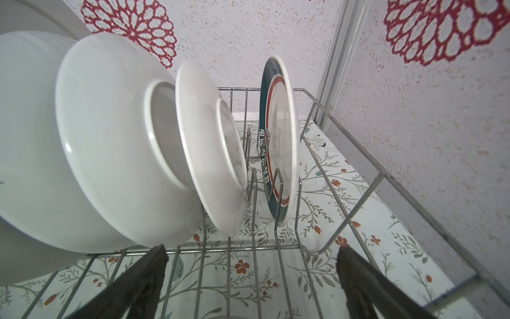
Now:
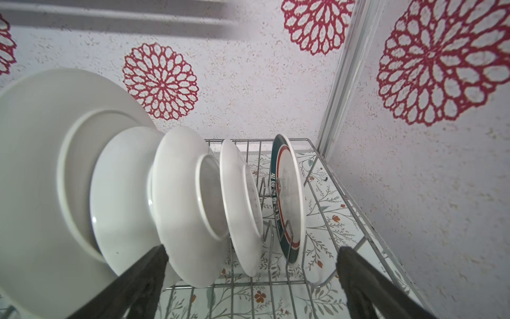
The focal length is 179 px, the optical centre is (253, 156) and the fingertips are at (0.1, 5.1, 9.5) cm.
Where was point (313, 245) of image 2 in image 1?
[309, 210]
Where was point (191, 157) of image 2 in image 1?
[138, 80]
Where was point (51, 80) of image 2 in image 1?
out of view
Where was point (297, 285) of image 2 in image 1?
[289, 252]
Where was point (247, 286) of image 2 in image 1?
[226, 254]
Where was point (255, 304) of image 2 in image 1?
[235, 275]
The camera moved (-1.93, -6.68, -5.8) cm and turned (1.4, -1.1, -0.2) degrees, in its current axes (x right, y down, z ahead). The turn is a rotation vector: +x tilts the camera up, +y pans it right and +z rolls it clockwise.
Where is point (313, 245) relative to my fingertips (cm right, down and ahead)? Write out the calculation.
Match in image 1: (309, 210)
Lens distortion: small, but non-square pixels can throw off triangulation
Depth by eye ≈ 31.6 cm
Right of the camera ≈ 10.7 cm
Down from the camera ≈ 14.7 cm
Offset = (right, down, depth) - fingertips = (10.7, 14.7, 31.6) - (0.1, 5.1, 9.5) = (10.6, 9.6, 22.1) cm
Between the fingers? no
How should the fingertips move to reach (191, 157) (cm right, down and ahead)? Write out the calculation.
Match in image 1: (138, 80)
Lens distortion: small
With the camera's turn undone = (138, 80) rotated by (-1.4, 1.1, 0.2) degrees = (144, 86)
Parallax in y = 86 - 157 = -71 px
Pixels from centre = 86 - 156 = -70 px
Depth = (focal length · move down - pixels from centre · move ahead) / parallax = (179 · (-6.68) - (-70) · (-5.8)) / (-71) = (-1195.72 - 406) / (-71) = -1601.72 / (-71) = 22.6 cm
Right of the camera = (x - centre x) · depth / focal length = (191 - 253) · 22.6 / 179 = -7.8 cm
Down from the camera = (y - centre y) · depth / focal length = (157 - 156) · 22.6 / 179 = 0.1 cm
Offset = (right, down, depth) - fingertips = (-7.8, 0.1, 22.6) - (0.1, 5.1, 9.5) = (-7.9, -5.0, 13.1) cm
Between the fingers? no
